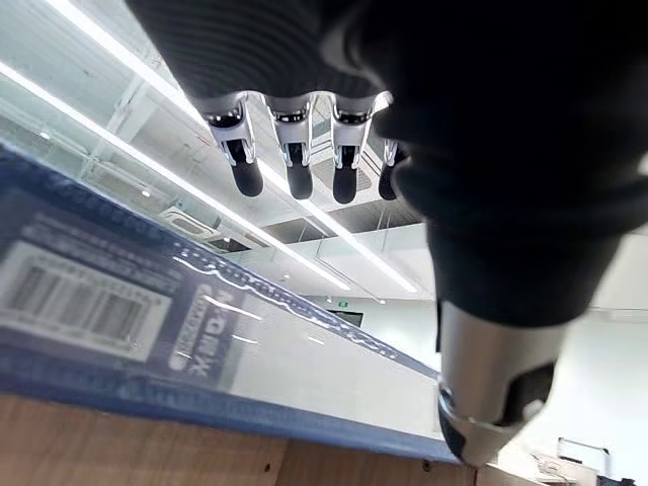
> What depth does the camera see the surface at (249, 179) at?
The depth is 17.8 centimetres.
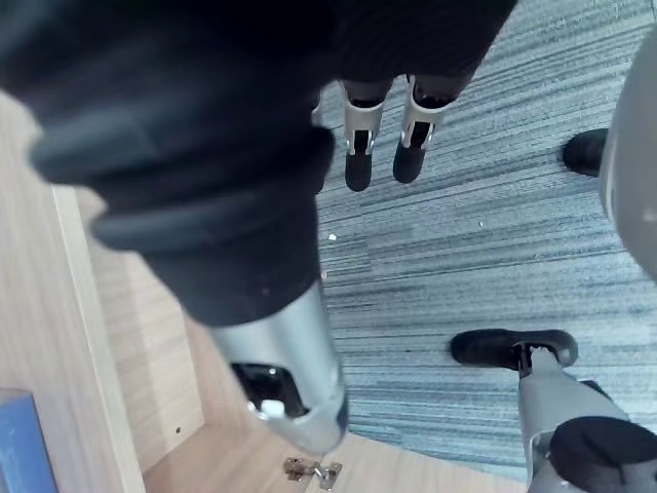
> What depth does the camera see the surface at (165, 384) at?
The depth is 66.7 centimetres.
